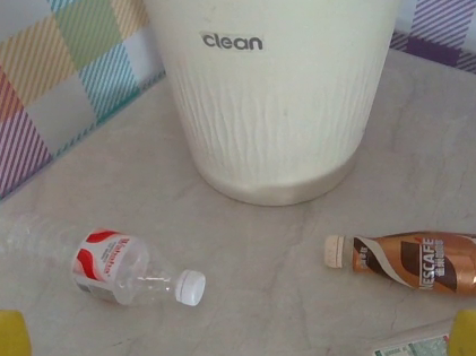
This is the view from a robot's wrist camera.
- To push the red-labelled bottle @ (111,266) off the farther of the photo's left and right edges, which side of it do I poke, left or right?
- left
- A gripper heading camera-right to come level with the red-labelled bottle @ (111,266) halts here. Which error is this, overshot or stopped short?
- overshot
